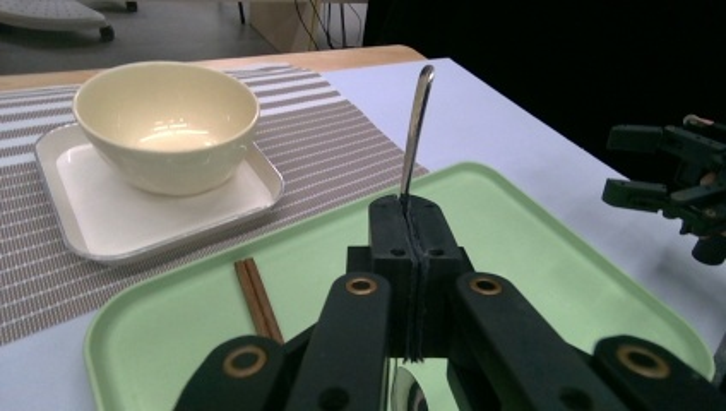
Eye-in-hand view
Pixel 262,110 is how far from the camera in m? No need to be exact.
That's 0.41 m.

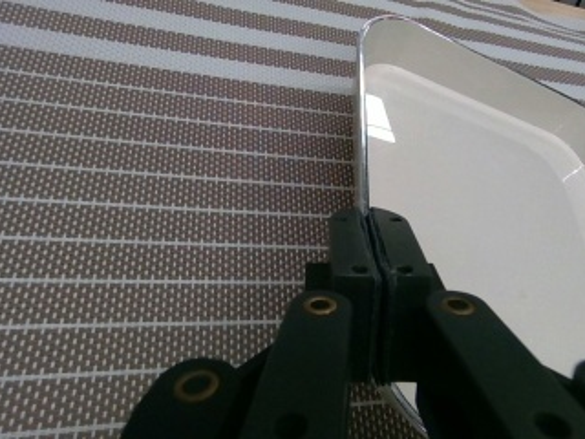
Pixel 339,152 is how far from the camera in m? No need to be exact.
That's 0.16 m.

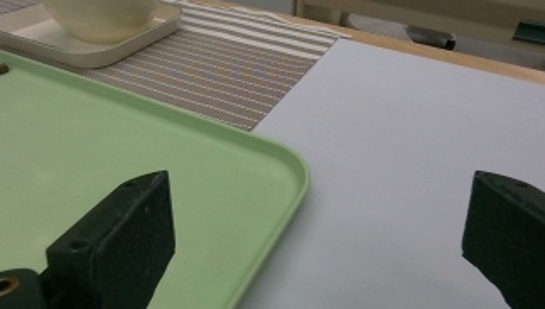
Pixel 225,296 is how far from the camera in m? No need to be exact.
That's 0.16 m.

